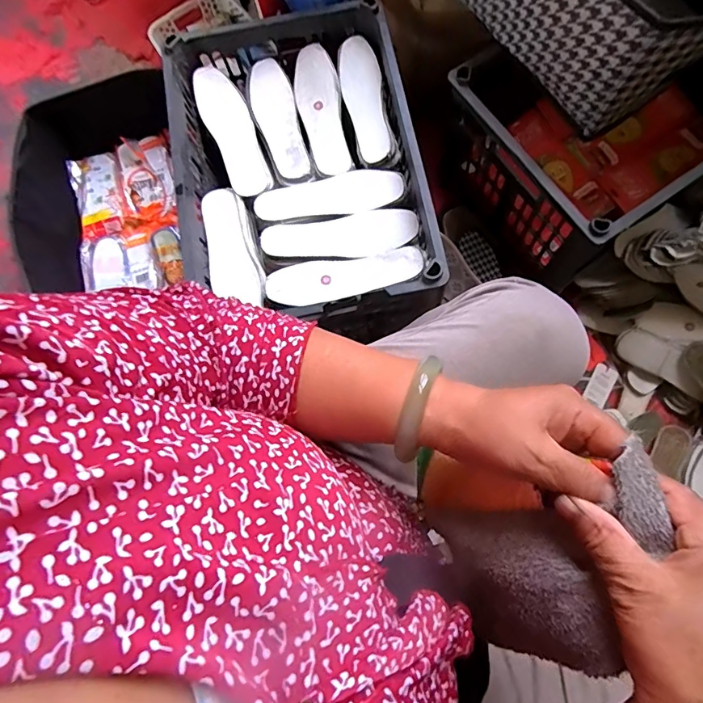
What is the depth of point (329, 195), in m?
0.679
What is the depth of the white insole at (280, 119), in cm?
71.5
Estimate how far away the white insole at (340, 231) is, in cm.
66.3
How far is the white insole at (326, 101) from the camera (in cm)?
71.2
